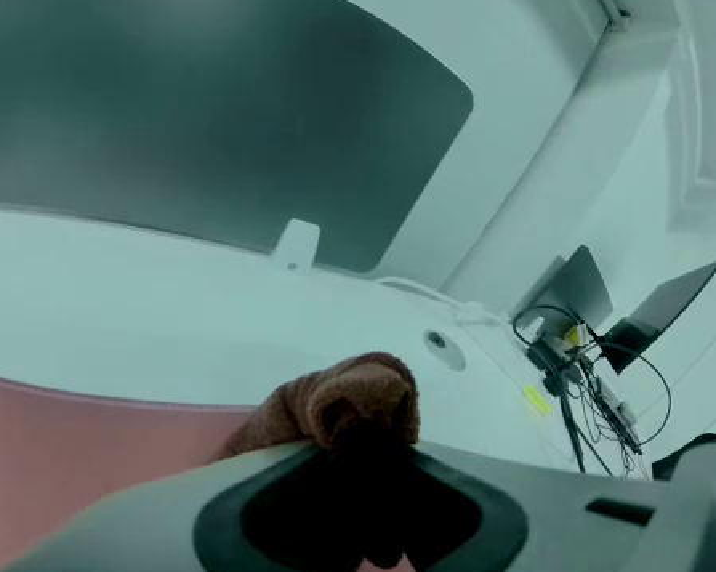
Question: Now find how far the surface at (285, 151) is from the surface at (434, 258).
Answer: about 55.2 centimetres

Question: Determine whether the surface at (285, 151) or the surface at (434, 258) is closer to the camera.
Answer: the surface at (285, 151)

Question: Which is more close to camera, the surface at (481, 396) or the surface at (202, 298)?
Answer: the surface at (202, 298)

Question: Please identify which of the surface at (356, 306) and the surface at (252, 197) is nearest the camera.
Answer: the surface at (252, 197)

